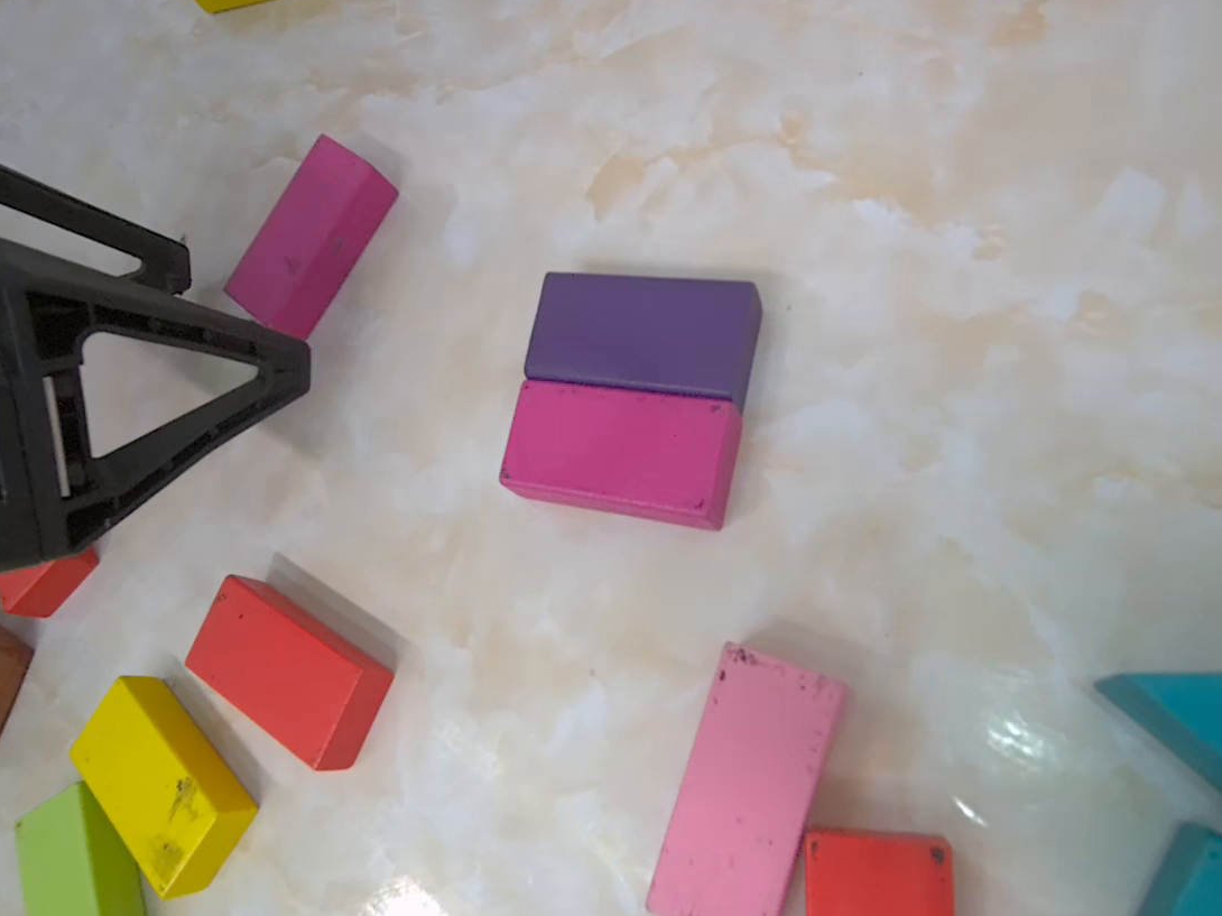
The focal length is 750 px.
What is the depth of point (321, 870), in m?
0.22
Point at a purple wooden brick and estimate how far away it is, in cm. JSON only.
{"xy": [633, 332], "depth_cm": 19.9}
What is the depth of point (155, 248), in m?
0.25
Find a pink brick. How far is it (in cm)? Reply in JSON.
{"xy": [768, 724], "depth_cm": 17.0}
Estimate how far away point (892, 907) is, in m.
0.15
